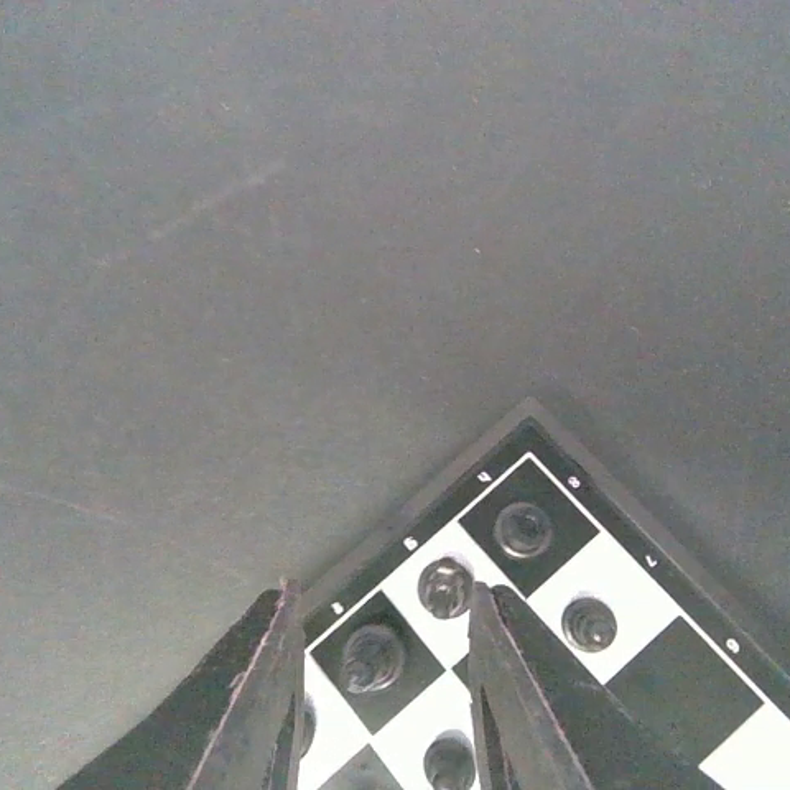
> In the gripper's frame of reference, is the board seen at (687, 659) up or down from the jaws' axis, and how much?
down: 77 millimeters
> Horizontally speaking, is the board right of the tool tip?
yes
> Going 130 millimeters along the direction the fingers point: short of the board still?
no
